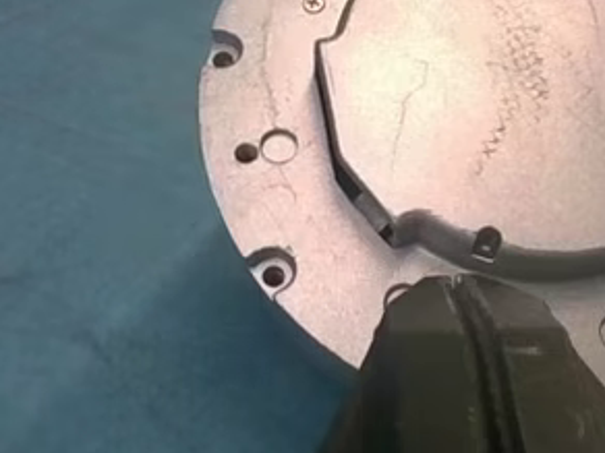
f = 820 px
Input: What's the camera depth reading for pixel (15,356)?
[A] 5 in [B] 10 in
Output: A
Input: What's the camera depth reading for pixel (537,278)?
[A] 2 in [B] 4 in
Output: B
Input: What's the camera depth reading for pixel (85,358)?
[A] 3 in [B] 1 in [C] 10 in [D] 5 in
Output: D
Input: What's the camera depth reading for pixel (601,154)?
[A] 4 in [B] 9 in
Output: A
